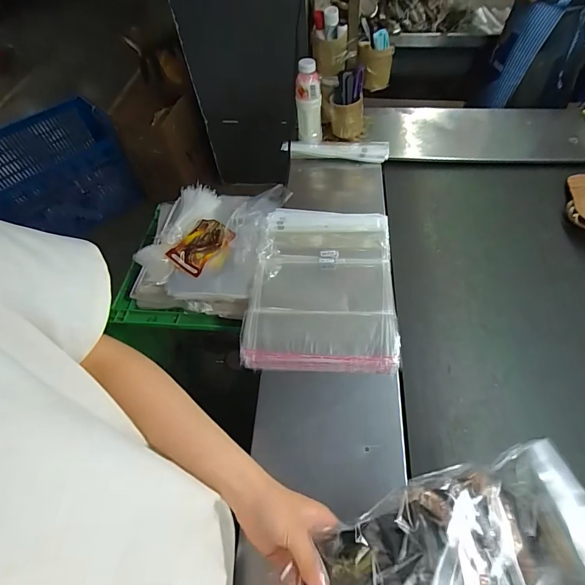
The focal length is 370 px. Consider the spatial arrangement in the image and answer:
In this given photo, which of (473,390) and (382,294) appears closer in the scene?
(473,390)

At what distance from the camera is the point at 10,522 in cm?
20.5

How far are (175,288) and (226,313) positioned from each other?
5.05 inches

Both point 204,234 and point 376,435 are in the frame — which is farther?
point 204,234

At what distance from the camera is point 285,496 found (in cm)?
39.3

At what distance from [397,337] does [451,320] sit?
0.135 metres

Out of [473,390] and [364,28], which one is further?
[364,28]

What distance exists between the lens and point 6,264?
0.826ft

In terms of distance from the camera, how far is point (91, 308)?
0.324 m

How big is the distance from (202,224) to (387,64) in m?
0.576

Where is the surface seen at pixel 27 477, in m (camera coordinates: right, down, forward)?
(-0.143, 0.100, 0.216)

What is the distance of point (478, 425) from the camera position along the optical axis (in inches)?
23.17

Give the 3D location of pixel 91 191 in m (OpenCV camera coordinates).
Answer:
(-1.078, -0.554, 2.031)

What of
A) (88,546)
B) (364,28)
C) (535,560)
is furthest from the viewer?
(364,28)

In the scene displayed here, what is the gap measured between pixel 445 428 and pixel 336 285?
0.312 m

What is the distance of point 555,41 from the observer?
1066 mm

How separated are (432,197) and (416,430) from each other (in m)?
0.553

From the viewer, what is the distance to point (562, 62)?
1094 mm

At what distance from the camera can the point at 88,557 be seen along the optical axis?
243 mm

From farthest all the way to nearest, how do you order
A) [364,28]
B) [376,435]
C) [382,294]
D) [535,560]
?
[364,28] → [382,294] → [376,435] → [535,560]

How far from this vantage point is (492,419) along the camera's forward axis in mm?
589

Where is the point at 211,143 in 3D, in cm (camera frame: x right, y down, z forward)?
(-41.0, -77.4, 187.8)

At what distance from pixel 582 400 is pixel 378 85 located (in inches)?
31.78
